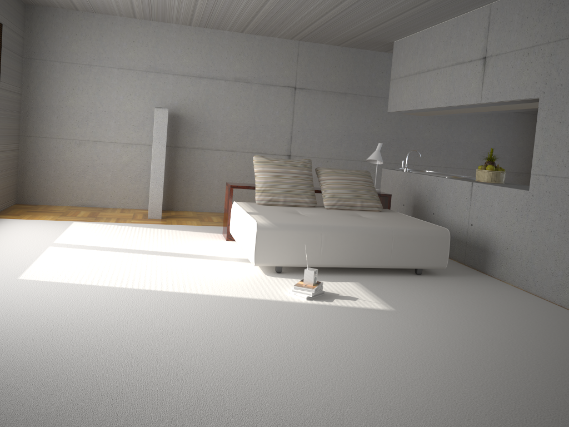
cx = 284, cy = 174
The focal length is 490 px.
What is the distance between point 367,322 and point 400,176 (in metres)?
4.33

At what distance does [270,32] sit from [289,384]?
6.65m

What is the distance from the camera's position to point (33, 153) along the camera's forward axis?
7842 millimetres

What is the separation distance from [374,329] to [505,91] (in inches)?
131

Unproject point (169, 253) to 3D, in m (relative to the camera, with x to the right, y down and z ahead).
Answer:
(-1.26, 0.87, 5.38)

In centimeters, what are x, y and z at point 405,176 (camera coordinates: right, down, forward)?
(186, 4, 757)

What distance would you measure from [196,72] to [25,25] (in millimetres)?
2696

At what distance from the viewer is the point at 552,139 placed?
15.7 ft

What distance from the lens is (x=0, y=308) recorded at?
339 centimetres

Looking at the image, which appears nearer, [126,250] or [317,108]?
[126,250]

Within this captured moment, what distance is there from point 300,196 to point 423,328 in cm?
275

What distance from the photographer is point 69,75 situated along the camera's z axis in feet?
25.9

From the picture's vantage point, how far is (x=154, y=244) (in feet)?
18.9

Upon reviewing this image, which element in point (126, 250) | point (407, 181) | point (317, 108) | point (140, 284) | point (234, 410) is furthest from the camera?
point (317, 108)

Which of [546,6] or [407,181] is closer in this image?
[546,6]

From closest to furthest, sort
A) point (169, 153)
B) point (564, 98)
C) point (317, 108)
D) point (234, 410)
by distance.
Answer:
point (234, 410), point (564, 98), point (169, 153), point (317, 108)

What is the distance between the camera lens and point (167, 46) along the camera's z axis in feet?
27.0

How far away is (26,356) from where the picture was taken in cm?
273

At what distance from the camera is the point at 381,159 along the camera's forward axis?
688 centimetres

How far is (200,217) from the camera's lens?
794 cm

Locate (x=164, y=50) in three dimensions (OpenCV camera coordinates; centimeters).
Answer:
(-201, -206, 821)

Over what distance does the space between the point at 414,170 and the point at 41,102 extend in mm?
6194

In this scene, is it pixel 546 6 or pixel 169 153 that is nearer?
pixel 546 6
